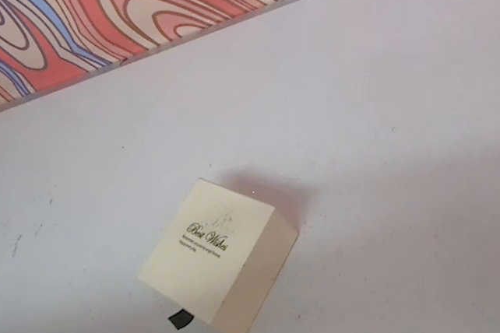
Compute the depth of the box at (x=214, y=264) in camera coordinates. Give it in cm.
34.2 centimeters from the camera.
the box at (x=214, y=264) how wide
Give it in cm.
Something like 8.6 centimeters.
